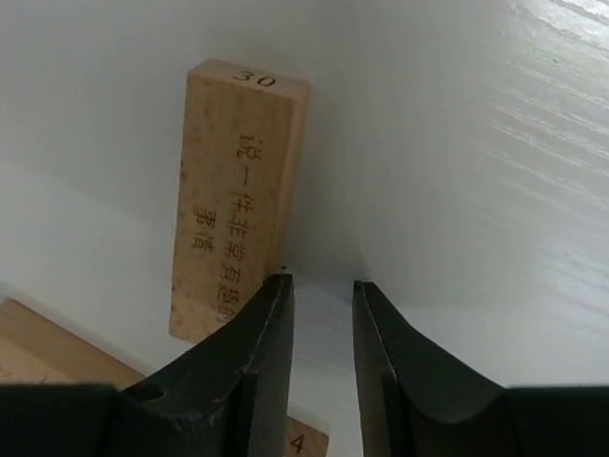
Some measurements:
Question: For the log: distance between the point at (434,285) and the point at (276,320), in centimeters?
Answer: Roughly 4.9cm.

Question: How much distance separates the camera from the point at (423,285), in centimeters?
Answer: Roughly 14.5cm.

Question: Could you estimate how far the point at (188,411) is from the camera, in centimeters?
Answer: Roughly 6.6cm.

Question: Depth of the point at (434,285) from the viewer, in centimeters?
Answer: Roughly 14.4cm.

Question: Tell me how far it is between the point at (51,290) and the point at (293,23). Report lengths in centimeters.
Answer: Roughly 11.4cm.

